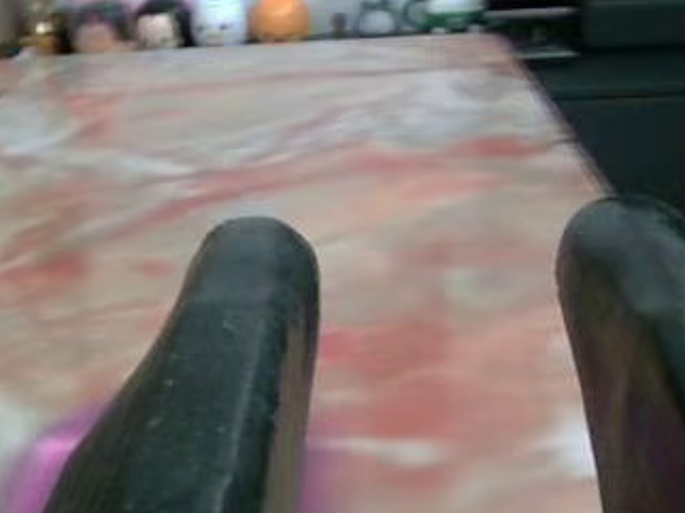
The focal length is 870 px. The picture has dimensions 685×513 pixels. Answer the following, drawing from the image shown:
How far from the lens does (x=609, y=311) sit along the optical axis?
8.6 cm

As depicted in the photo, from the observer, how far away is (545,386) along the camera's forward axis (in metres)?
0.34

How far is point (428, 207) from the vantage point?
0.50m

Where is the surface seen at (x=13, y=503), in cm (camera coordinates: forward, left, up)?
(28.6, 10.5, -7.9)

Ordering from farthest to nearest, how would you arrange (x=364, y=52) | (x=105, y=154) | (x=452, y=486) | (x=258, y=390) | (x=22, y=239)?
(x=364, y=52) > (x=105, y=154) > (x=22, y=239) > (x=452, y=486) > (x=258, y=390)

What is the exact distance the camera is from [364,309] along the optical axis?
0.40 meters

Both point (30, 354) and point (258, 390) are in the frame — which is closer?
point (258, 390)

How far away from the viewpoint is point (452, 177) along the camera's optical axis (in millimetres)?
543

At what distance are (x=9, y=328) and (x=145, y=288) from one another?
6.5 cm

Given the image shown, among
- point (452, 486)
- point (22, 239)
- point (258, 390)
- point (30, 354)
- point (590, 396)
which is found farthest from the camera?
point (22, 239)

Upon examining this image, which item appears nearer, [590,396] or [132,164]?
[590,396]

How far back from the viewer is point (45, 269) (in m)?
0.47

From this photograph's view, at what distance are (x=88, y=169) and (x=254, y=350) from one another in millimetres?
563

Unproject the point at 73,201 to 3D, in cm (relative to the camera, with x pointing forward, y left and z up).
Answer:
(55.4, 17.0, 3.5)

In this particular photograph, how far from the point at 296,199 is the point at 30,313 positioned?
17.3 centimetres

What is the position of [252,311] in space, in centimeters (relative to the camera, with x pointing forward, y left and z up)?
(7.9, 0.8, -0.5)

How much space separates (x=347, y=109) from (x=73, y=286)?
1.019 feet

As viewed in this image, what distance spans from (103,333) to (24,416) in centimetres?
6.1

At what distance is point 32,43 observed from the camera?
1.46 m

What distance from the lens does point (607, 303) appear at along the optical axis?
8.7 centimetres

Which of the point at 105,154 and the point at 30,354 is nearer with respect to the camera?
the point at 30,354

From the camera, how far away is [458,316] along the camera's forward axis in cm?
39.2

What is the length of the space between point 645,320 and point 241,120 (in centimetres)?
62.1
